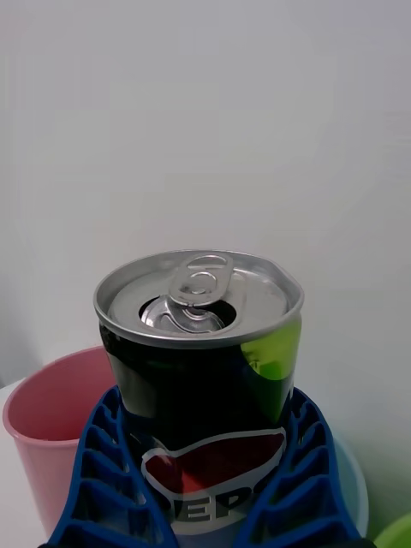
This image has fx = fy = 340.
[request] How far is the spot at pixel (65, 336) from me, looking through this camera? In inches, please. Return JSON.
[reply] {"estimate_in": 23.9}
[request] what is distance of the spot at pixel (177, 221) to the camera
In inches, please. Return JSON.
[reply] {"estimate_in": 12.9}
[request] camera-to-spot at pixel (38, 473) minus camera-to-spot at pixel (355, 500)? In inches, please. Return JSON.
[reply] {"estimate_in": 3.2}
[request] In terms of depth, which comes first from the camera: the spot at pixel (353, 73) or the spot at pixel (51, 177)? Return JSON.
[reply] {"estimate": "spot at pixel (353, 73)"}
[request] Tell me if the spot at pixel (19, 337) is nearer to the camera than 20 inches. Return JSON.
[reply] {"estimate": false}
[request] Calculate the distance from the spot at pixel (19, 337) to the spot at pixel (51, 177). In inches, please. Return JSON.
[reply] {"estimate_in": 19.2}
